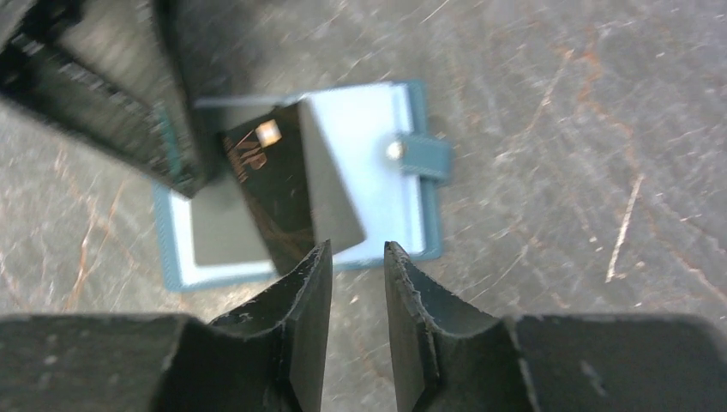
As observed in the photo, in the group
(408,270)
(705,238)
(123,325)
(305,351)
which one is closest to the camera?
(123,325)

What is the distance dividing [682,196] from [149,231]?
323 mm

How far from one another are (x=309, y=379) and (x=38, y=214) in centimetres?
21.3

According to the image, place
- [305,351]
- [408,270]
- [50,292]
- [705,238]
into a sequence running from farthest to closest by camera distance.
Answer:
1. [705,238]
2. [50,292]
3. [408,270]
4. [305,351]

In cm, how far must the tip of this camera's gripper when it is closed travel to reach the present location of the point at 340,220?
6.2

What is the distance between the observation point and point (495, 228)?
8.76 inches

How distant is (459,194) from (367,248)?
6.4cm

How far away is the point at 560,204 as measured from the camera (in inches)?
8.85

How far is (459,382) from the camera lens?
5.0cm

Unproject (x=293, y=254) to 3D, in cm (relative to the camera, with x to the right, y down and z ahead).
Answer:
(-3.7, 2.6, 20.3)

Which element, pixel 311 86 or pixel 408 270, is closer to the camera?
pixel 408 270

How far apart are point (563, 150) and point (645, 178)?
0.184 ft

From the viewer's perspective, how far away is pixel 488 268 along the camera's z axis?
22.2 cm

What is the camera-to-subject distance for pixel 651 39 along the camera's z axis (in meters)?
0.227

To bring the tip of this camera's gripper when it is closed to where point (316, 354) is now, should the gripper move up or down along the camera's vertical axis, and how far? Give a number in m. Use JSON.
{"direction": "down", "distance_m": 0.022}

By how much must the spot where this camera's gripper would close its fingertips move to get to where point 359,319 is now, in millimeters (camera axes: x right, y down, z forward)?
(0, 49, 69)

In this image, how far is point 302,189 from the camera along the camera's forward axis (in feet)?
0.668

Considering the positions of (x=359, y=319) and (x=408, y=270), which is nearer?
(x=408, y=270)

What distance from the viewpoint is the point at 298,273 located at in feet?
0.348

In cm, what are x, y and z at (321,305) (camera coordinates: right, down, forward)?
(-1.2, 2.8, 10.6)

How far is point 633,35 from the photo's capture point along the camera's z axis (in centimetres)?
22.7

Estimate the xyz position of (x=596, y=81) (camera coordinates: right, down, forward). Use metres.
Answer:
(0.144, -0.077, 0.225)

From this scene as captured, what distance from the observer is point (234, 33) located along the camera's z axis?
0.212m

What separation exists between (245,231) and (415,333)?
15.6cm

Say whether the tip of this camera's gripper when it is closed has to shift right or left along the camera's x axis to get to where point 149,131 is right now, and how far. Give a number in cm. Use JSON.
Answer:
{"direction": "left", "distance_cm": 8.8}

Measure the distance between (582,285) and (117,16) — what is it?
272 millimetres

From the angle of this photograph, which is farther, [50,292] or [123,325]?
[50,292]
